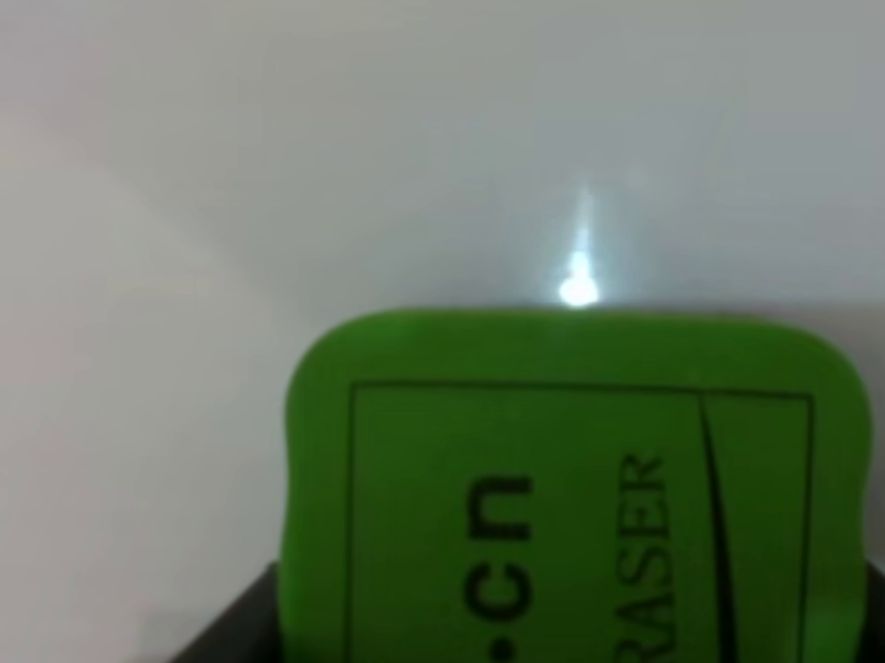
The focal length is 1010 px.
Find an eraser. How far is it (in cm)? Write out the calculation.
Position in the image: (576, 540)
Edge pixels: (284, 532), (862, 532)
Apparent span = 862 - 284 = 578 px
Actual span ≈ 5.4 cm
Depth = focal length · actual span / apparent span = 1010 · 5.4 / 578 = 9.4 cm
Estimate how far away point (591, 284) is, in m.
0.13
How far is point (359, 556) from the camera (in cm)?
9.4
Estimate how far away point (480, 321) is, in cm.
9.6
